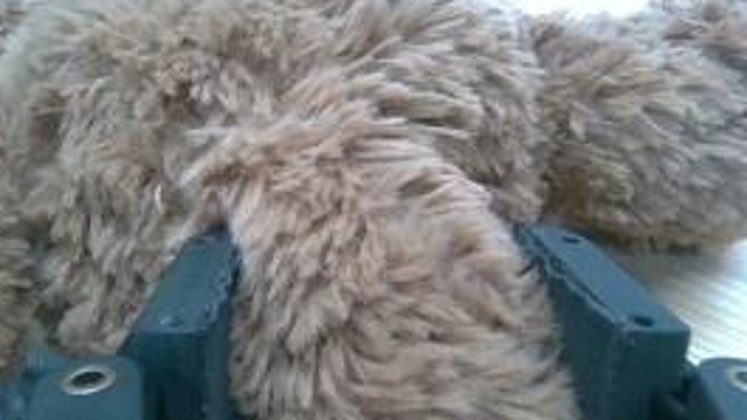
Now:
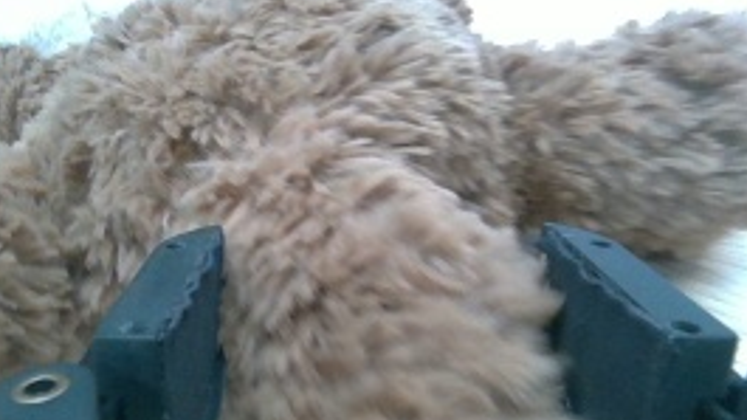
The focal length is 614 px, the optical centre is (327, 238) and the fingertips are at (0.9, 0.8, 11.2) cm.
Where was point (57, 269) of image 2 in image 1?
[15, 240]
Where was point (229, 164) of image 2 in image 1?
[238, 134]
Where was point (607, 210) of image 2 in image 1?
[640, 200]
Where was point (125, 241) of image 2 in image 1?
[100, 211]
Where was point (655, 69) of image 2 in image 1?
[701, 45]
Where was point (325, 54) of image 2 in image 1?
[350, 6]
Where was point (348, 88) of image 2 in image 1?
[375, 48]
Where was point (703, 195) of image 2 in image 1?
[744, 187]
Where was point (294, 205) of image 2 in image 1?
[322, 195]
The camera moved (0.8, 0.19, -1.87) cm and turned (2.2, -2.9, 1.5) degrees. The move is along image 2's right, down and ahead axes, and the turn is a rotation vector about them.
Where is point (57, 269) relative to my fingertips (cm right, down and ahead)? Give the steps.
In image 1: (15, 240)
Lens distortion: small
Without the rotation = (15, 240) rotated by (-2.2, 2.9, -1.5) degrees = (53, 271)
Shift in x = 53 - 57 = -4 px, too small to triangulate
Depth by eye ≈ 13.2 cm
Right of the camera = (x - centre x) · depth / focal length = (57 - 327) · 13.2 / 614 = -5.8 cm
Down from the camera = (y - centre y) · depth / focal length = (269 - 238) · 13.2 / 614 = 0.7 cm
Offset = (right, down, depth) - fingertips = (-5.8, 0.7, 13.2) - (0.9, 0.8, 11.2) = (-6.7, -0.1, 2.0) cm
Between the fingers? no
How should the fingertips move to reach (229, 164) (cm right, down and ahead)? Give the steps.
In image 1: (238, 134)
Lens distortion: small
Without the rotation = (238, 134) rotated by (-2.2, 2.9, -1.5) degrees = (268, 161)
Shift in x = 268 - 229 = 39 px
Pixels from centre = 268 - 327 = -59 px
Depth = (focal length · move right - pixels from centre · move ahead) / shift = (614 · 0.8 - (-59) · (-1.87)) / 39 = (491.2 - 110.33) / 39 = 380.87 / 39 = 9.8 cm
Right of the camera = (x - centre x) · depth / focal length = (229 - 327) · 9.8 / 614 = -1.6 cm
Down from the camera = (y - centre y) · depth / focal length = (164 - 238) · 9.8 / 614 = -1.2 cm
Offset = (right, down, depth) - fingertips = (-1.6, -1.2, 9.8) - (0.9, 0.8, 11.2) = (-2.5, -2.0, -1.4) cm
Between the fingers? no
